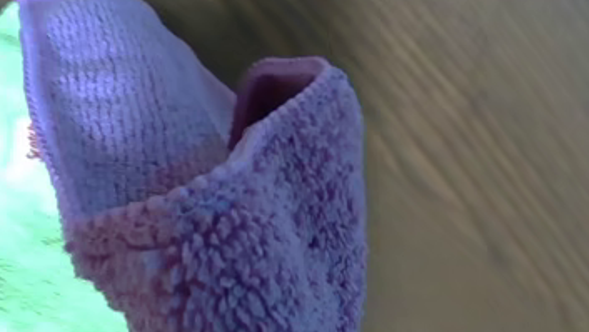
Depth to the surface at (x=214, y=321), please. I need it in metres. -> Around 0.080 metres.
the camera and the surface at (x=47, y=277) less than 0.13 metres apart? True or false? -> False.
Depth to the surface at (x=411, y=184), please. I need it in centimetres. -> Around 32.4 centimetres.
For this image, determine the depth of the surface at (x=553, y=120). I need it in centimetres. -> Around 38.1 centimetres.
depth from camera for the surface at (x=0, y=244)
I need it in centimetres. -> Around 19.0 centimetres.
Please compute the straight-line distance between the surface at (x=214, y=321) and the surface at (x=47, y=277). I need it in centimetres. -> Around 14.0 centimetres.
